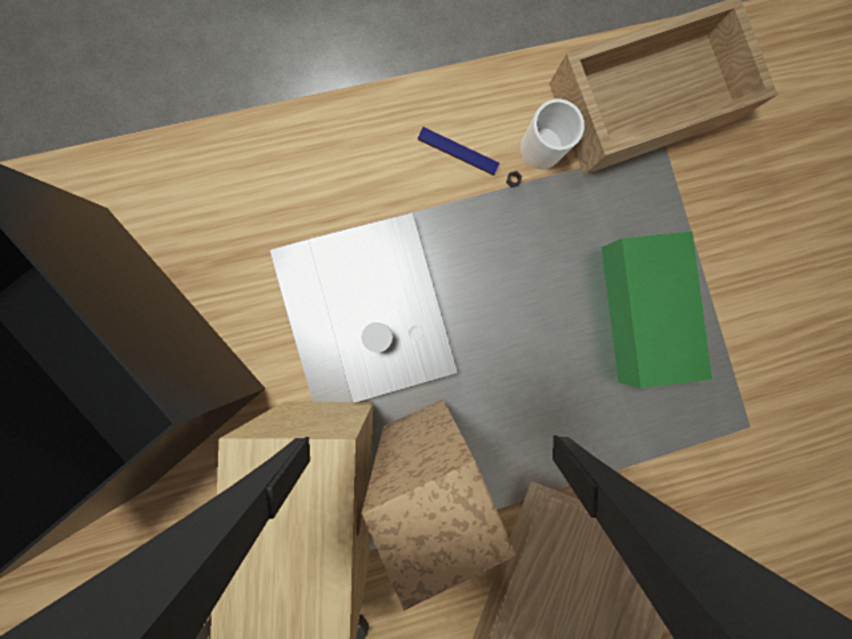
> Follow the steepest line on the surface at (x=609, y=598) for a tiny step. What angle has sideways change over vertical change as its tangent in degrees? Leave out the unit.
90
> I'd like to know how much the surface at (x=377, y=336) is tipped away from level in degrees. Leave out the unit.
0
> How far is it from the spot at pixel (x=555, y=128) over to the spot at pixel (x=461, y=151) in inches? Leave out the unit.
2.7
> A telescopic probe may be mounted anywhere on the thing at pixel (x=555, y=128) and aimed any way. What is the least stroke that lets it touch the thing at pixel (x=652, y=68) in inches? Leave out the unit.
0.2
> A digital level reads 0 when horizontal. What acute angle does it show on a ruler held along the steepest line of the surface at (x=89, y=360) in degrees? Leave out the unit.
0
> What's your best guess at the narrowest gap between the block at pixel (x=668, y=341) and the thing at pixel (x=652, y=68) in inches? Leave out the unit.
2.2
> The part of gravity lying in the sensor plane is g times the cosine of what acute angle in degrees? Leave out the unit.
86
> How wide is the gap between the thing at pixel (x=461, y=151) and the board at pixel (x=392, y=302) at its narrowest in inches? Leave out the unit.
2.1
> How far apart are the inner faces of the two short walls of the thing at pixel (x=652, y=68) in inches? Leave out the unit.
4.5
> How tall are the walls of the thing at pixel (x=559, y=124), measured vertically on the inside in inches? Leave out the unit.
1.1
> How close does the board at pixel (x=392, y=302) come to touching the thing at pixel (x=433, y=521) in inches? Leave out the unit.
0.6
